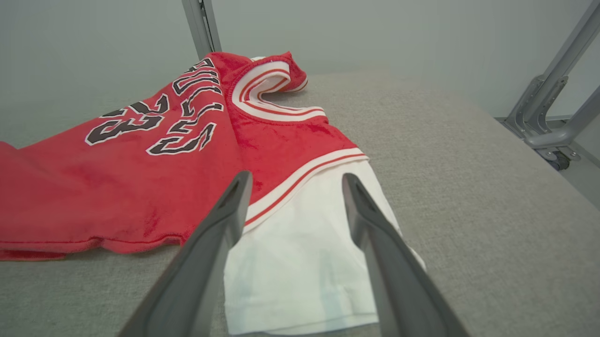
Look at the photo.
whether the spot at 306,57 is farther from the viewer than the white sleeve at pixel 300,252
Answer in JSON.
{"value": true}
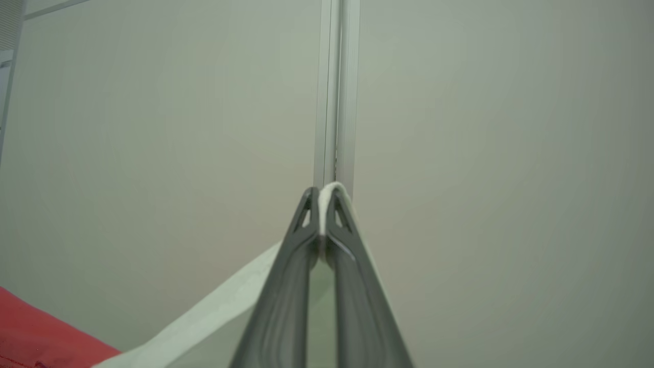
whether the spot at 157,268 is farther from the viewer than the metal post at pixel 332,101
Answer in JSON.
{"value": true}
